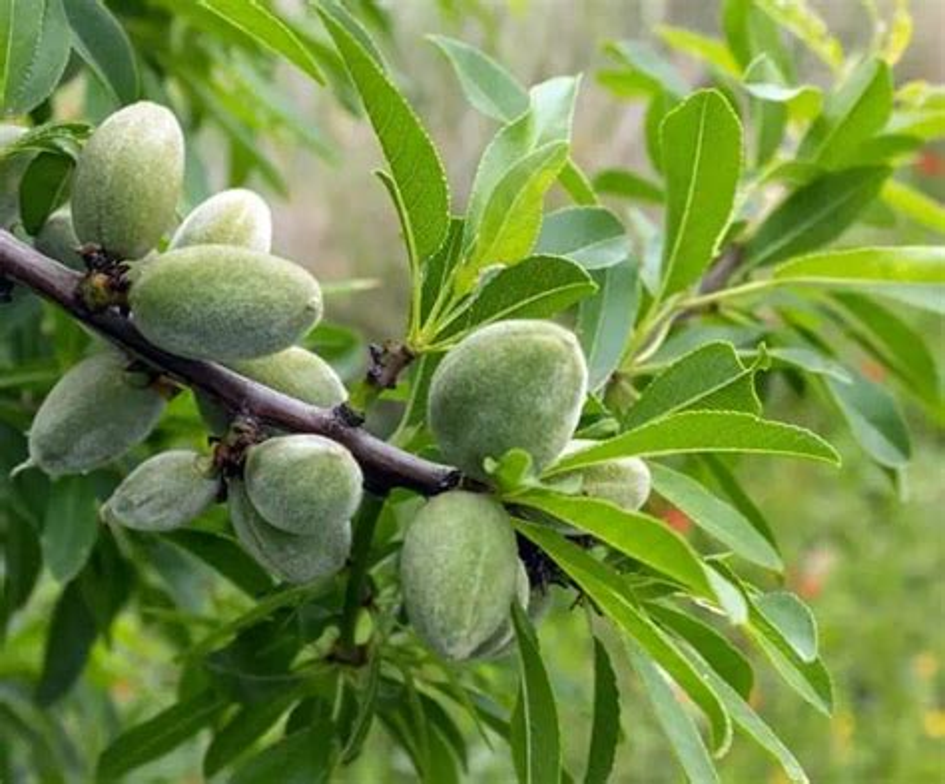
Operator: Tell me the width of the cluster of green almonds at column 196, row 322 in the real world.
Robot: 2.3 inches
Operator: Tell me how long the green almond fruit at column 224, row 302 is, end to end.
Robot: 1.4 inches
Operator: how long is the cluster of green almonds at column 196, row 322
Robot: 3.7 inches
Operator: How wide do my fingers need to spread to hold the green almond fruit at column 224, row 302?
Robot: 0.8 inches
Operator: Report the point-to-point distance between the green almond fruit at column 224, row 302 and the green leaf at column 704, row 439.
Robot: 3.6 inches
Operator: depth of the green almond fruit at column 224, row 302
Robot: 17.1 inches
